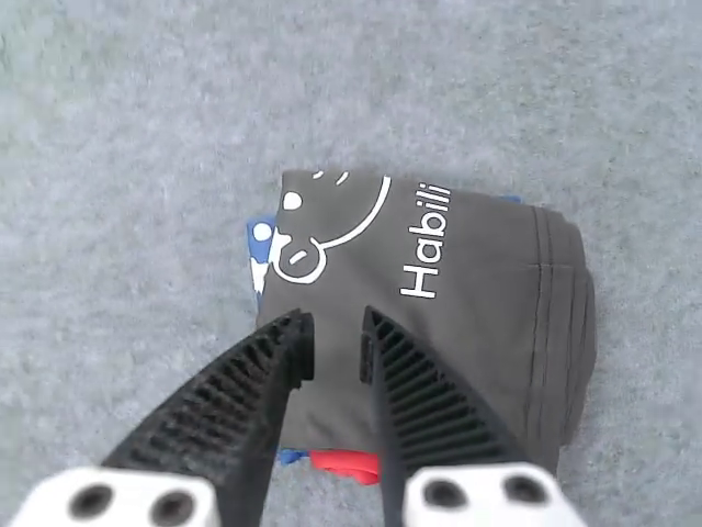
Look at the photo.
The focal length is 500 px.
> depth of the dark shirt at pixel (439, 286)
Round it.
It's 27 cm away.
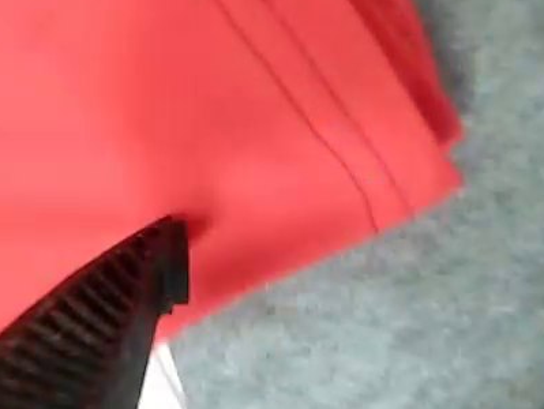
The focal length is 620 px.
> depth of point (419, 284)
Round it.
It's 16 cm away.
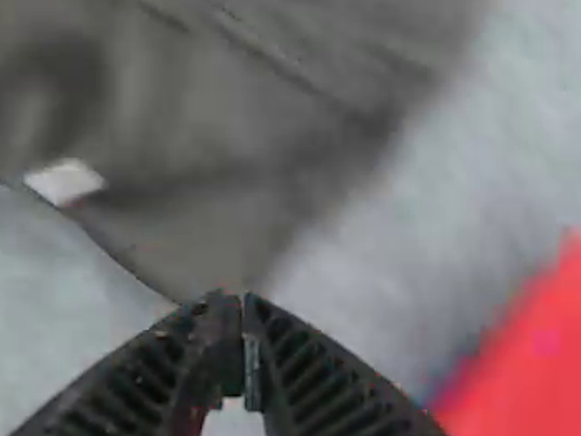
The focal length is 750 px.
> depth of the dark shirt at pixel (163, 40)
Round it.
It's 25 cm away.
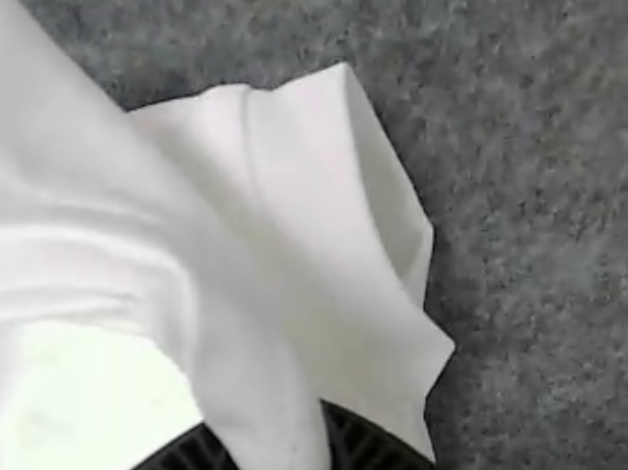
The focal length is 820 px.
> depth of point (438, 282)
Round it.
It's 17 cm away.
